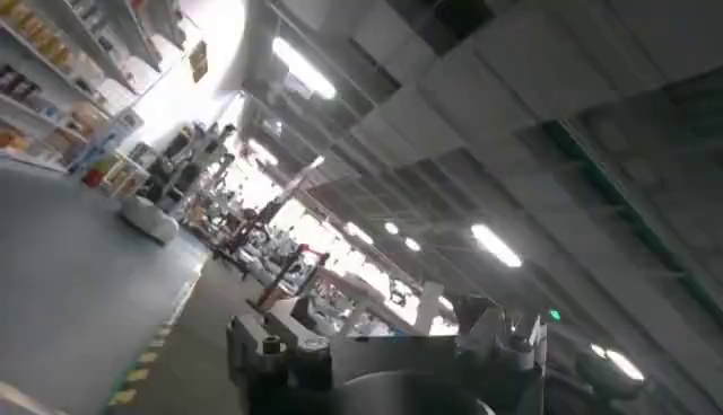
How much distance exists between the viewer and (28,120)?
242.6cm

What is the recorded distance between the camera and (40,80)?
2256 millimetres

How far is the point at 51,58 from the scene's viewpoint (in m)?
2.122

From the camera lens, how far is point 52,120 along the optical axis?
8.434 feet

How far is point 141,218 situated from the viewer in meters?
3.865

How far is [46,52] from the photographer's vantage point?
2.085m

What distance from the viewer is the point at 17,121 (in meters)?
2.342

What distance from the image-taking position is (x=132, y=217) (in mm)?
3852
